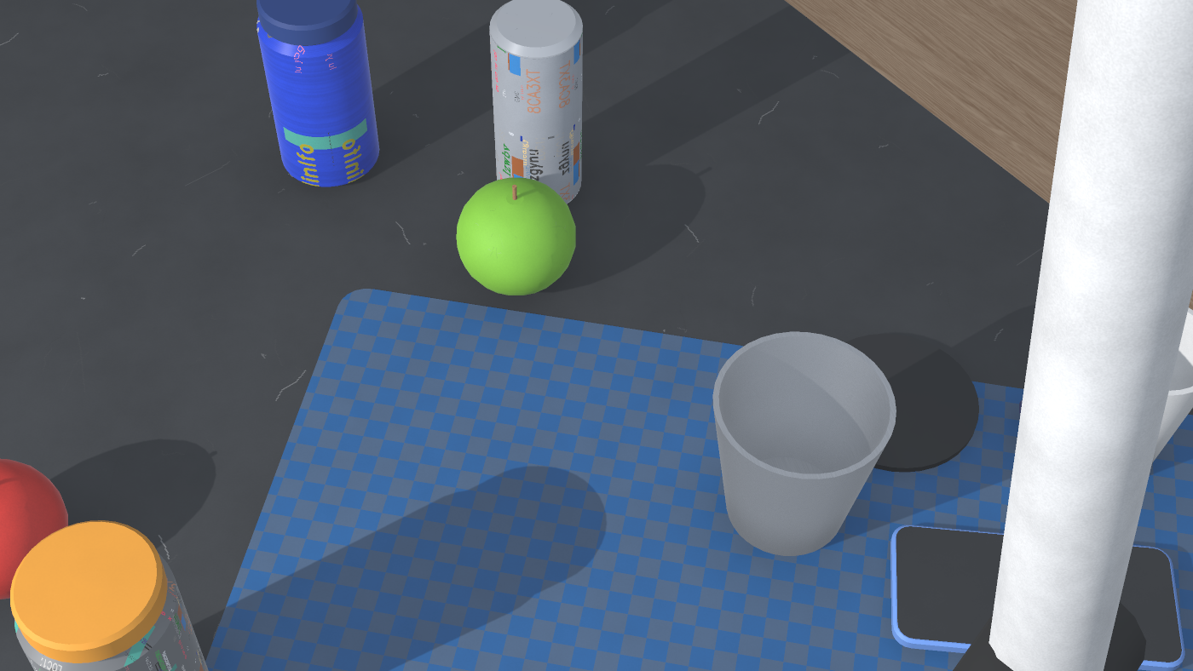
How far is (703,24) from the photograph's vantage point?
113.6 centimetres

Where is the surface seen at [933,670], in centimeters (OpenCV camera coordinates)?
(17.0, 16.9, 83.0)

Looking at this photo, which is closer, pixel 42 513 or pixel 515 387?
pixel 42 513

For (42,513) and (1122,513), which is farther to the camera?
(42,513)

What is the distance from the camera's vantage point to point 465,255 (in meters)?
0.950

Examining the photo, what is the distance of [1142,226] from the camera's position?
45.2cm

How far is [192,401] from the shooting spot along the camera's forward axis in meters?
0.929

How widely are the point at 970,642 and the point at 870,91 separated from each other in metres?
0.414

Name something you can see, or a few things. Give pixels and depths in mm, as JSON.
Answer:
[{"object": "jar", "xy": [101, 604], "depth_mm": 700}]

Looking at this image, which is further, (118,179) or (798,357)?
(118,179)

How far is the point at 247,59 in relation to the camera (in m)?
1.108

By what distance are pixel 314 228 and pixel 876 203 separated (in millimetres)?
350

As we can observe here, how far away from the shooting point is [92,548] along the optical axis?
717 millimetres

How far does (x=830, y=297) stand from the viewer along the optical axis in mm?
983

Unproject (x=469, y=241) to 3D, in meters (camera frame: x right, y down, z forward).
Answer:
(-0.072, -0.054, 0.943)

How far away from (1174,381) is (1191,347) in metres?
0.026

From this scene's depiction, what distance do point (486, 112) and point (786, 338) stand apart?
0.325 meters

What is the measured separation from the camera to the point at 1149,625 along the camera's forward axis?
838mm
